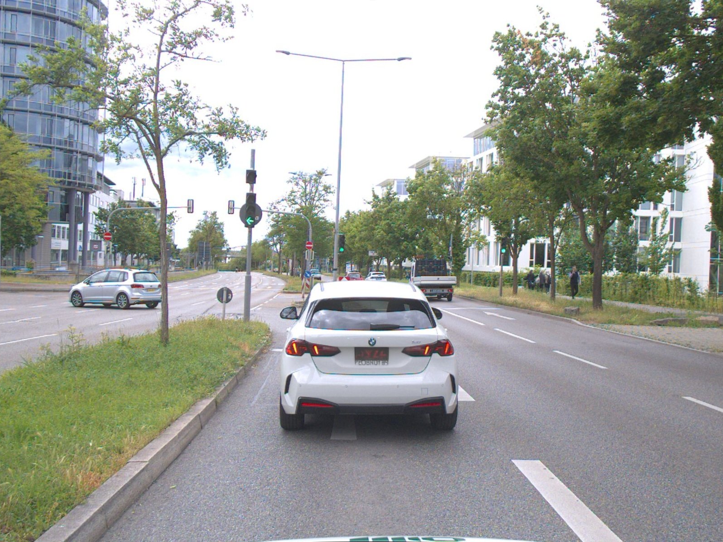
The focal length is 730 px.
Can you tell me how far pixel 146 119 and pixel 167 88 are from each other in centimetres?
82

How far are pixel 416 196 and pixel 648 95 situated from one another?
43.9m

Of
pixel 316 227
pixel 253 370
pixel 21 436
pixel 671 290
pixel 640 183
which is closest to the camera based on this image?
pixel 21 436

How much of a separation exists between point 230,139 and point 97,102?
91.8 inches

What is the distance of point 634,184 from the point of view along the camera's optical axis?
2841cm

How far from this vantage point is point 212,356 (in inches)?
433

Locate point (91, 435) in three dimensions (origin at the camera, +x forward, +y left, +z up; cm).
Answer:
(591, 218, -126)

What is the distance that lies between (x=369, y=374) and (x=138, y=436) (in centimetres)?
202

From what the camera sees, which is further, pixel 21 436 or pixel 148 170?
pixel 148 170

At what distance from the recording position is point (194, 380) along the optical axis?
8794mm

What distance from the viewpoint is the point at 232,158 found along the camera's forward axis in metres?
11.5

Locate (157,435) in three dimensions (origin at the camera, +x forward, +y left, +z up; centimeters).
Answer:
(624, 174, -134)

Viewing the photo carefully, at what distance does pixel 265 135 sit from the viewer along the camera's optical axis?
12597 millimetres

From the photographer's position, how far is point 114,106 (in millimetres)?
11059

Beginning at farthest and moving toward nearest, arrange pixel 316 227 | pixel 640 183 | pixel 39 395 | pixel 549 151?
pixel 316 227, pixel 549 151, pixel 640 183, pixel 39 395

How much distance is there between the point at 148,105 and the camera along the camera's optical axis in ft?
35.3

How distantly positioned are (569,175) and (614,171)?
191cm

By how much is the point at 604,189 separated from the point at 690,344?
38.7 feet

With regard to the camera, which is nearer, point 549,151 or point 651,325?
point 651,325

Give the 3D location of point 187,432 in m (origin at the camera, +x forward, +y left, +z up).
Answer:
(6.57, 1.56, -1.37)

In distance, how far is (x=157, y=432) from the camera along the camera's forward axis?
248 inches

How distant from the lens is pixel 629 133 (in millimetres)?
15873

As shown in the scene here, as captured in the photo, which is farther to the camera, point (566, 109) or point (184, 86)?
point (566, 109)
